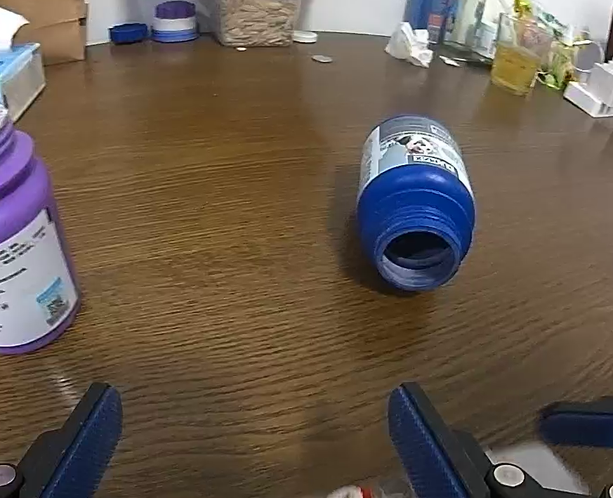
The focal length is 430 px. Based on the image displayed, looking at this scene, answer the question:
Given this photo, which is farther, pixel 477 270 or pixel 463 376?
pixel 477 270

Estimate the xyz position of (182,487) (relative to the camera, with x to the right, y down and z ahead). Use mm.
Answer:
(-42, 86, 134)

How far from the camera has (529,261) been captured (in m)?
0.264

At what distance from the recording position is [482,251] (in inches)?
10.28

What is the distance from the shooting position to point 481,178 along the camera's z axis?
33.2 cm

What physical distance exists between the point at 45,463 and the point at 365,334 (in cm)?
15.4

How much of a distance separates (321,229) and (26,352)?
0.171m

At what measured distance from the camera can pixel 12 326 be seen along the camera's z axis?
14.5cm

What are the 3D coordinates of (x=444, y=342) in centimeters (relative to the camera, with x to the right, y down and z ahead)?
(6.9, 4.5, 20.3)

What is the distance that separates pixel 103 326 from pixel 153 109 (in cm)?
22.9

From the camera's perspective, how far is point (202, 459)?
0.471 ft

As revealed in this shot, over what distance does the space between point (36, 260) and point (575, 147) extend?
553 mm

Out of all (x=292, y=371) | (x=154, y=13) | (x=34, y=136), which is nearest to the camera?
(x=292, y=371)

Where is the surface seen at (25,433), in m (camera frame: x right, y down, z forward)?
(-0.109, 0.072, 0.133)

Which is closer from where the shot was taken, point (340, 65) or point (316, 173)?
point (316, 173)

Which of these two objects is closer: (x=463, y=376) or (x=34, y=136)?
(x=463, y=376)

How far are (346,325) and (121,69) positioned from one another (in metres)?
0.385

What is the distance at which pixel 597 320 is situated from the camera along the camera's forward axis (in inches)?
9.20

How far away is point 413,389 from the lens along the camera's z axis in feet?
0.364

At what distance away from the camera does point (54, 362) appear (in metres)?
0.160

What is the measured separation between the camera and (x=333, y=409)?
0.168m

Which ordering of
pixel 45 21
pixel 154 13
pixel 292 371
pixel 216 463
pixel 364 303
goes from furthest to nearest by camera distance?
1. pixel 154 13
2. pixel 45 21
3. pixel 364 303
4. pixel 292 371
5. pixel 216 463

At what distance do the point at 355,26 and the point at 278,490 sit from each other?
67.5 centimetres
